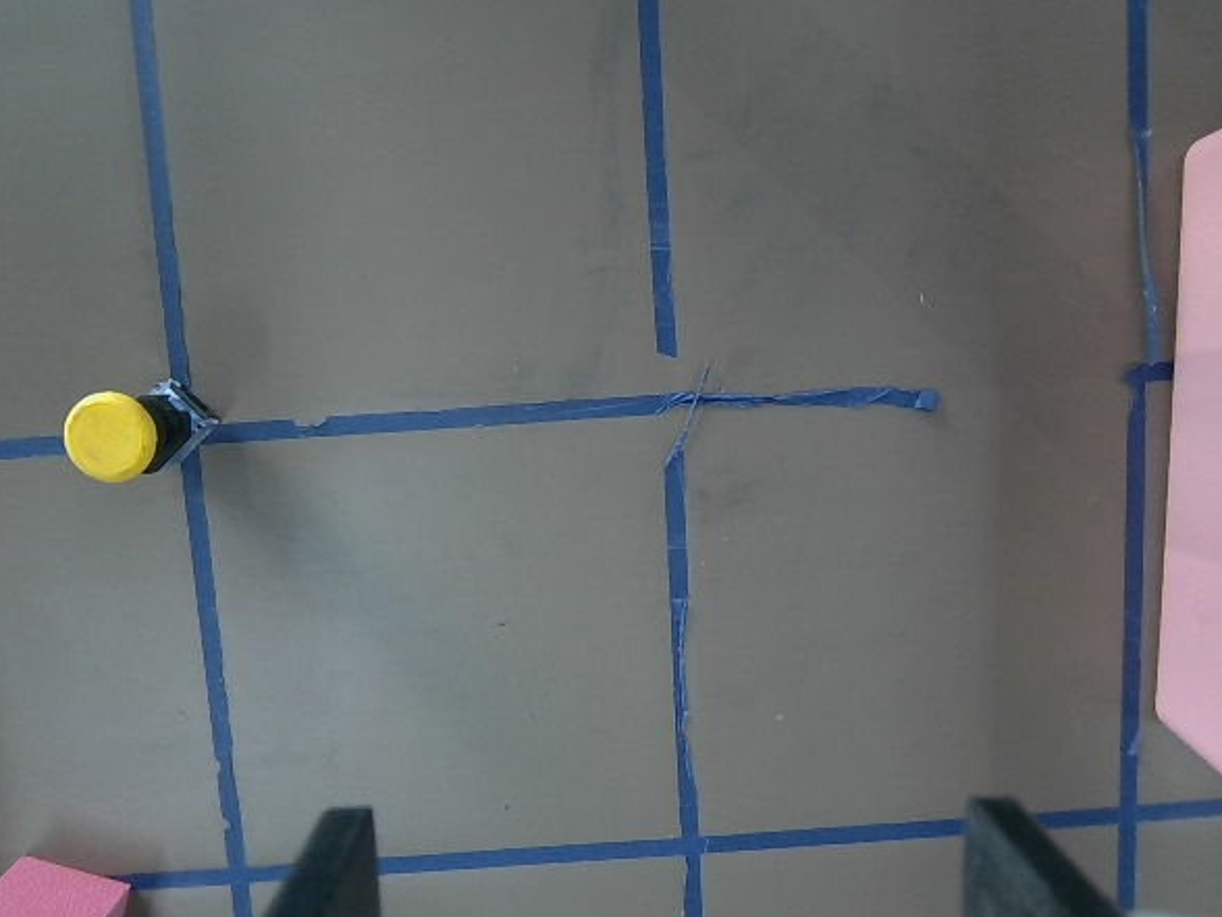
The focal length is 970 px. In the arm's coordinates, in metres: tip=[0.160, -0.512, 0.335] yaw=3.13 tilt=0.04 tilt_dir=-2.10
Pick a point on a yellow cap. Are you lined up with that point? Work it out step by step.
Yellow cap: at (111, 433)
Where the gripper would land: (610, 544)
Error right in the image ≈ -0.211 m
Error up in the image ≈ 0.064 m
Image right, in the arm's axes = (cos(yaw), sin(yaw)) = (cos(3.13), sin(3.13)) = (-1.000, 0.012)
Image up, in the arm's axes = (-sin(yaw), cos(yaw)) = (-0.012, -1.000)
Move = error right × image right + error up × image up = -0.211 × (-1.000, 0.012) + 0.064 × (-0.012, -1.000) = (0.210, -0.067) m
Goal = tip + move = (0.160, -0.512) + (0.210, -0.067) = (0.370, -0.579) m
Distance to move = √(0.210² + (-0.067)²) = 0.220 m
Lined up (within 0.02 m)? 0.220 ≥ 0.02, so no
